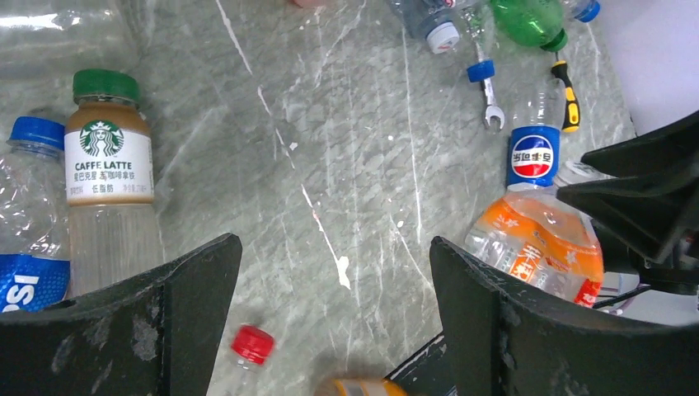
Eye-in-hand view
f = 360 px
Question: If y counts upward from the bottom of the image, does max(y of the white cap at [443, 37], y of the Pepsi-labelled bottle at [540, 110]) equal the y of the white cap at [443, 37]?
Answer: yes

Question: Suppose the image were accidentally flipped top-to-bottom. On which side of centre would the Pepsi-labelled bottle at [540, 110] then be, right or left?
Answer: right

Question: If only the white cap at [443, 37] can be moved, which way, right or left, should it go in the camera image to line up with the gripper?
Answer: left

